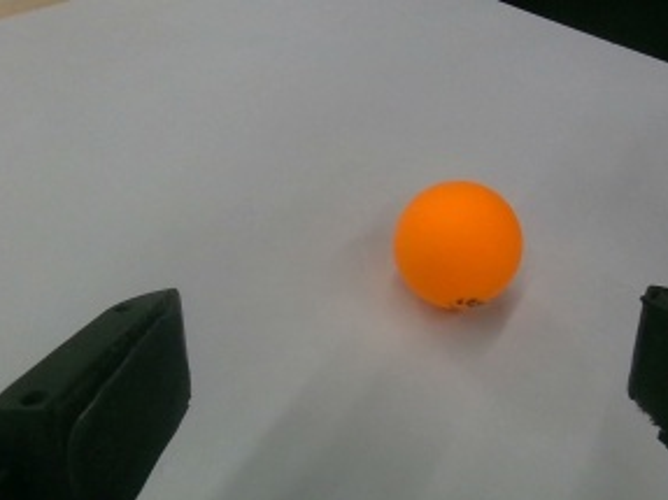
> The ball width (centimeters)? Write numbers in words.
Four centimetres.
